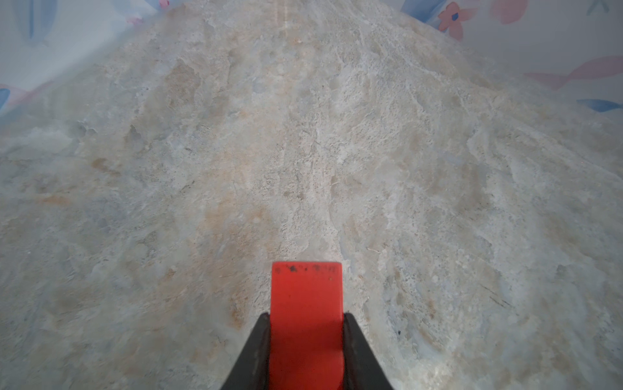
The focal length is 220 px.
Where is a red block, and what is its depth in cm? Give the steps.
Pixel: (306, 364)
Endpoints: (270, 325), (342, 325)
Size in pixels = 342 - 270 = 72 px
Actual size ≈ 2.9 cm
Depth = focal length · actual size / size in pixels = 220 · 2.9 / 72 = 8.9 cm
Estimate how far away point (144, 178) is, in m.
0.20
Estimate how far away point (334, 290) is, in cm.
9.0
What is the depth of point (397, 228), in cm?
19.4
